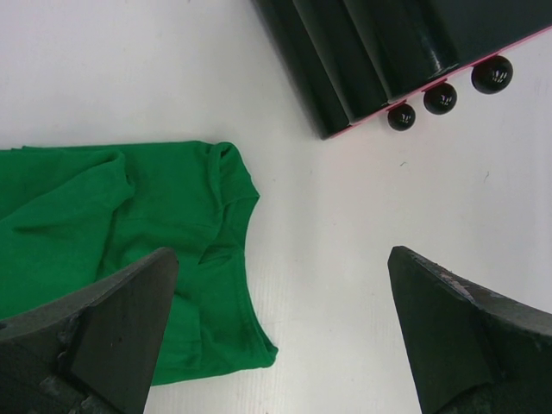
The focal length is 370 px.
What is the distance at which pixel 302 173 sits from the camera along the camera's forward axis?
0.399 meters

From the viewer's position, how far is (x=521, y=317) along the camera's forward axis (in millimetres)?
77

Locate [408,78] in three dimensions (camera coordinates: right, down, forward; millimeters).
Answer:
(93, -90, 258)

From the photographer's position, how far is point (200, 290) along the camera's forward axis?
1.133ft

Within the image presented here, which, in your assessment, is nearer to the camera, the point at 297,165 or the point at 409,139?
the point at 297,165

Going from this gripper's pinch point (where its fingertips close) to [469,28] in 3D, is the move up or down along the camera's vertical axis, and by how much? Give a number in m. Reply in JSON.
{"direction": "up", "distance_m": 0.142}

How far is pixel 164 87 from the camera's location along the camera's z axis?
359mm

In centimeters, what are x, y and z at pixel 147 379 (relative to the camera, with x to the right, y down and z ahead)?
(-4.1, 5.5, 11.9)

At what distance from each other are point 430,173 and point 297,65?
21.5 cm

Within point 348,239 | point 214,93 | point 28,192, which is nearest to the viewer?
point 28,192

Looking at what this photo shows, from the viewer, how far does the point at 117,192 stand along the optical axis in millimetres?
272

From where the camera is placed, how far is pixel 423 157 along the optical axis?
17.92 inches

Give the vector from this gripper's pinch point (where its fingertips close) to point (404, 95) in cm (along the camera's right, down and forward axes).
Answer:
(9.1, -10.0, 11.6)

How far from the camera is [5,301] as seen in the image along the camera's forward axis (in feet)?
0.847

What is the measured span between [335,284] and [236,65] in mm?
253

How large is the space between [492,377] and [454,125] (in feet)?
1.530

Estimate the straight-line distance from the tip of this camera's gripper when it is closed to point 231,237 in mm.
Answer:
215

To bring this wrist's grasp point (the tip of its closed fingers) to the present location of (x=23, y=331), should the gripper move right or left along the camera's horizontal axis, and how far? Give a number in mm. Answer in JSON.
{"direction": "left", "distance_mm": 50}

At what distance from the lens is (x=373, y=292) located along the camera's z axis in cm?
41.6

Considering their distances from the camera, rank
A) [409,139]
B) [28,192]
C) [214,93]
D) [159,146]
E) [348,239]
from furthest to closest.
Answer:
1. [409,139]
2. [348,239]
3. [214,93]
4. [159,146]
5. [28,192]

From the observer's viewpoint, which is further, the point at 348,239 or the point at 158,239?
the point at 348,239

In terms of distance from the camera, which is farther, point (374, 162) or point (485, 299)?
point (374, 162)

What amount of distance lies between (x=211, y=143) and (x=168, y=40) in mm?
108

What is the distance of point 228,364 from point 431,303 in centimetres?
27.2

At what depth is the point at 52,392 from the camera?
0.233 ft

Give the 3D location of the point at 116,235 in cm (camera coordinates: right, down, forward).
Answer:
(-13.8, 2.4, 32.4)

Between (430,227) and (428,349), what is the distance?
37.1 centimetres
